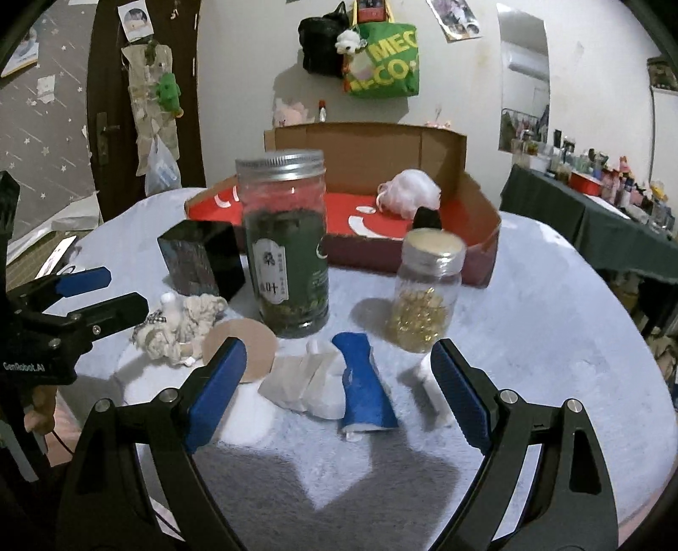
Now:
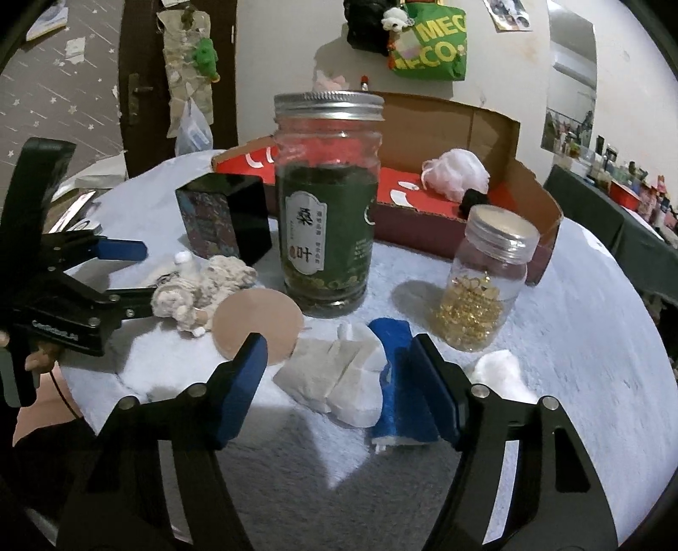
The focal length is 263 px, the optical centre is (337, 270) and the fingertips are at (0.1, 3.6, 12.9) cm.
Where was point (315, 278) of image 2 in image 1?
[282, 306]
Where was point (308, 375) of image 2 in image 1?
[285, 383]
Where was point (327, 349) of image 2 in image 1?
[298, 362]
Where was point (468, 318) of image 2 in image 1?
[416, 325]
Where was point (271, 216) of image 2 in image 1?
[242, 253]
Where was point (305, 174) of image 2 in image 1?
[266, 225]
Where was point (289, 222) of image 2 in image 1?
[257, 263]
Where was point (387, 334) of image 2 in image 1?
[347, 345]
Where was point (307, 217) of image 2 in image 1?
[270, 259]
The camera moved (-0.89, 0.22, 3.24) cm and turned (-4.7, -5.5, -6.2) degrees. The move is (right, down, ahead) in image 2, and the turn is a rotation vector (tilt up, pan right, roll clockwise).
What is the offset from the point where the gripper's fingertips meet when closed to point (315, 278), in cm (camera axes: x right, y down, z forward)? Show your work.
Match in image 1: (282, 306)
Lens distortion: small
With the camera's turn undone = (282, 306) rotated by (4.7, 5.5, 6.2) degrees = (306, 279)
Disparity in x = 306 - 315 = -9 px, too small to triangulate
Depth by eye: about 14.2 cm
Right of the camera = (x - centre x) * depth / focal length = (315 - 337) * 14.2 / 263 = -1.2 cm
Down from the camera = (y - centre y) * depth / focal length = (278 - 270) * 14.2 / 263 = 0.4 cm
From the fingertips = (right, down, depth) - fingertips = (-1.2, 0.4, 14.2) - (0.1, 3.6, 12.9) = (-1.3, -3.2, 1.3) cm
Between the fingers? no
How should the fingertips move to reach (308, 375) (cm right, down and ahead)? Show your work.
Match in image 1: (285, 383)
Lens distortion: too large to triangulate
Depth by eye: about 11.1 cm
Right of the camera: about -1.3 cm
Down from the camera: about 4.7 cm
From the fingertips = (right, down, depth) - fingertips = (-1.3, 4.7, 11.1) - (0.1, 3.6, 12.9) = (-1.4, 1.1, -1.8) cm
Between the fingers? yes
